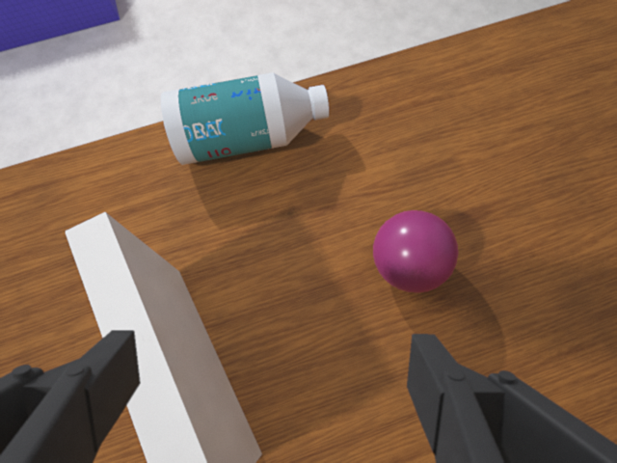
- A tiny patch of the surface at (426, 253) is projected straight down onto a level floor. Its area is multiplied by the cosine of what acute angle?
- about 21 degrees
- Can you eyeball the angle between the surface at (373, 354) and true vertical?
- about 90 degrees
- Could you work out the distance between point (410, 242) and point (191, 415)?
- about 18.3 cm
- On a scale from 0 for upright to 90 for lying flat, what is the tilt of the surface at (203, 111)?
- about 69 degrees
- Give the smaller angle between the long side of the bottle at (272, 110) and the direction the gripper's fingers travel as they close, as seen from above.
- about 12 degrees
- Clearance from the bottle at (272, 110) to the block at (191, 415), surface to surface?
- about 9.5 cm
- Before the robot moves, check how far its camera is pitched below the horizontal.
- about 69 degrees
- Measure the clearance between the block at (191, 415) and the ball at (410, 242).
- about 14.7 cm
